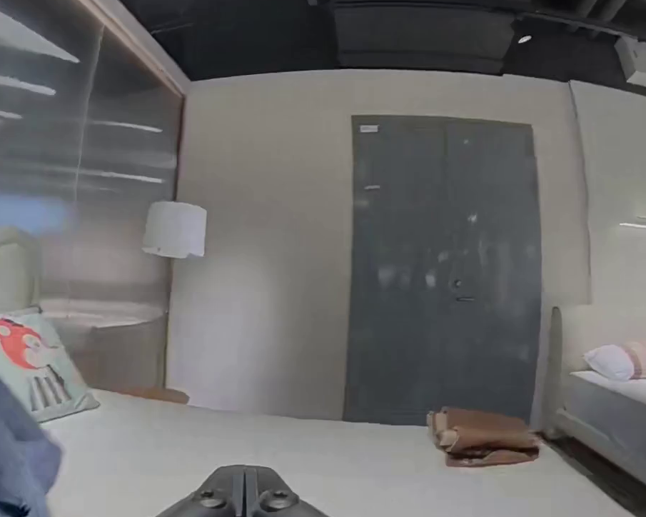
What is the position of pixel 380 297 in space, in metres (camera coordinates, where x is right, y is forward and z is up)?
(0.411, 2.889, -0.273)

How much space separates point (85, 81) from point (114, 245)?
100.9cm

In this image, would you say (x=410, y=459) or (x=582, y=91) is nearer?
(x=410, y=459)

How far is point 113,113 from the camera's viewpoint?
7.239ft

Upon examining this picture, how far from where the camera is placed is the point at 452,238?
2.89 m

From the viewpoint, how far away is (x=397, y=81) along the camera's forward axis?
120.49 inches

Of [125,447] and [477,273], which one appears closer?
[125,447]

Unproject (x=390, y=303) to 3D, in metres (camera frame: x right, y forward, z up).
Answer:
(0.488, 2.878, -0.317)

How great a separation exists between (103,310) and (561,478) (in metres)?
2.31

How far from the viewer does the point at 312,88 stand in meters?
3.12

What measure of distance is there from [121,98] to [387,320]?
2.36 meters

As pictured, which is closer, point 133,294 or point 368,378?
point 133,294

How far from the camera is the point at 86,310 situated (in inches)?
76.82

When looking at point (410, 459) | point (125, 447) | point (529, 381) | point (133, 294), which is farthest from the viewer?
point (529, 381)

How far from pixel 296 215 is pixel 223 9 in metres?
2.16

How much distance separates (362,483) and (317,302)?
212.0cm

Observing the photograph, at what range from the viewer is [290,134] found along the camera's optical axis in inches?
121.39

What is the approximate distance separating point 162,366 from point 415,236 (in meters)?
2.11

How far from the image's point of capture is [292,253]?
296.0 cm

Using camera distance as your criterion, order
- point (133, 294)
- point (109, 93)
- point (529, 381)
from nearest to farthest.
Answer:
point (109, 93)
point (133, 294)
point (529, 381)

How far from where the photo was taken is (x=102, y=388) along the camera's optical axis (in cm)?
207.1

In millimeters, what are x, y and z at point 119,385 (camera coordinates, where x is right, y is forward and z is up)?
(-1270, 2246, -795)

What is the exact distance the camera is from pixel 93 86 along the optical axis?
77.67 inches
